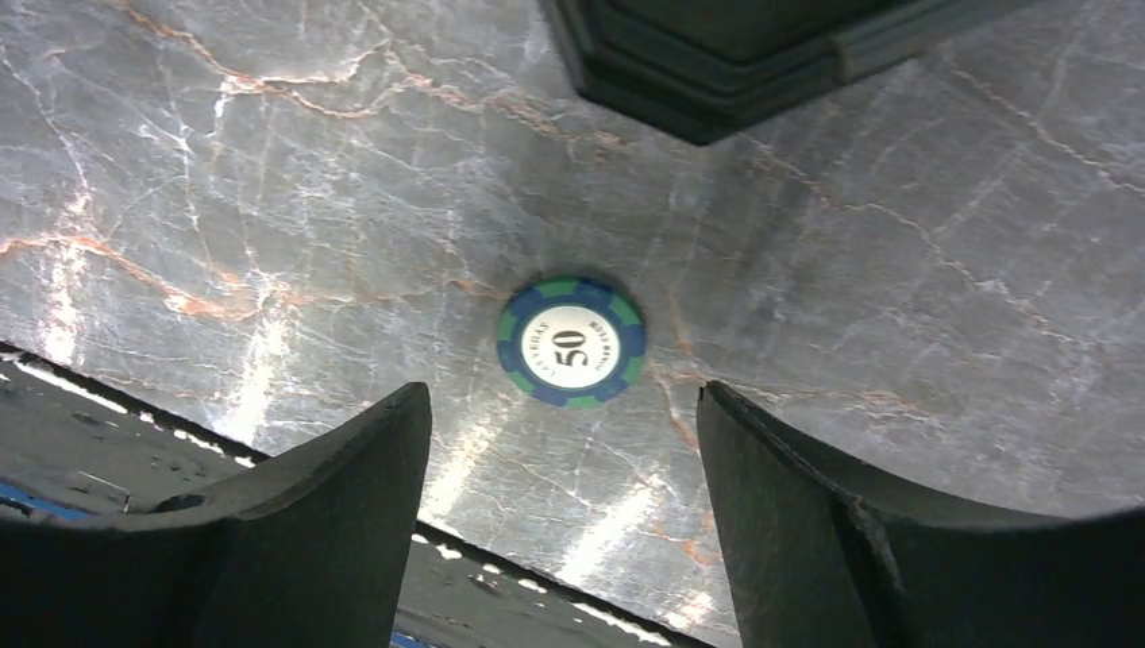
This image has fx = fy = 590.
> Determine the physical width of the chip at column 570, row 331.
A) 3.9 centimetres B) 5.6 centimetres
A
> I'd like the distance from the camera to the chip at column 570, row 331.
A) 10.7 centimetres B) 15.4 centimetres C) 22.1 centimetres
B
